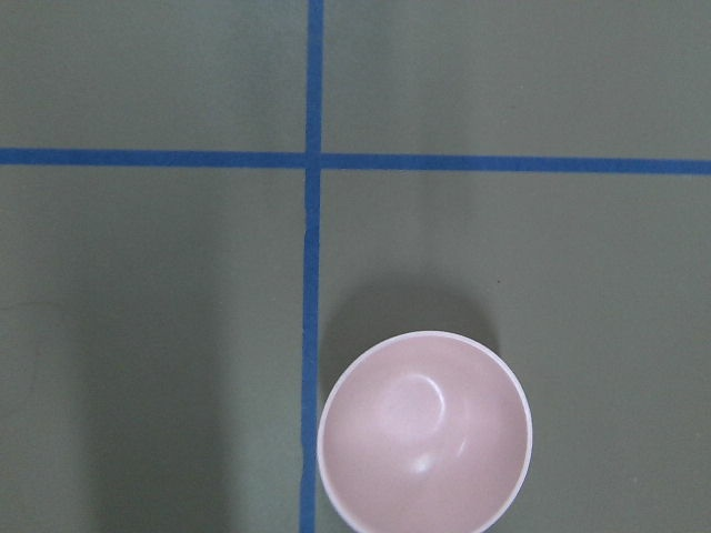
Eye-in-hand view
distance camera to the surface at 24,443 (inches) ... 12.2
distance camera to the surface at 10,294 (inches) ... 12.1
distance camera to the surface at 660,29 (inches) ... 13.7
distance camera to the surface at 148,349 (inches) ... 12.5
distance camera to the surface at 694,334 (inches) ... 13.9
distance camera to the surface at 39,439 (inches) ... 12.2
